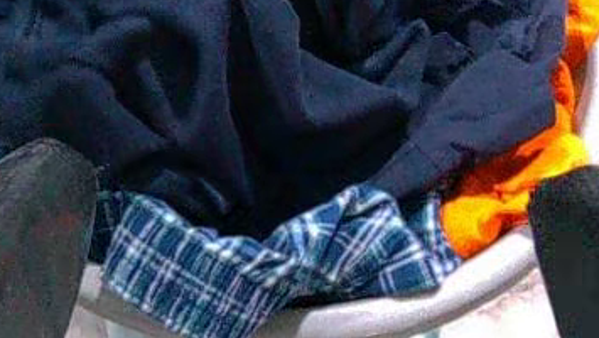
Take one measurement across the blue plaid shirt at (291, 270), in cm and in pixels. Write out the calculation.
Real span ≈ 13.3 cm
Opposite edges: (104, 275), (458, 266)
Apparent span = sqrt((458 - 104)^2 + (275 - 266)^2) = 354 px
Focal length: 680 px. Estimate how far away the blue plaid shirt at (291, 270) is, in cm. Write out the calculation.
Distance from the camera = focal length * real span / apparent span = 680 * 13.3 / 354 = 25.5 cm
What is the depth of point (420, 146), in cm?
28.5
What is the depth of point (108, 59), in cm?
24.9
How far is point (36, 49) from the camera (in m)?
0.26
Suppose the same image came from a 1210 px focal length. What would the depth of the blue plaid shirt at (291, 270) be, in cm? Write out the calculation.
Distance from the camera = focal length * real span / apparent span = 1210 * 13.3 / 354 = 45.5 cm
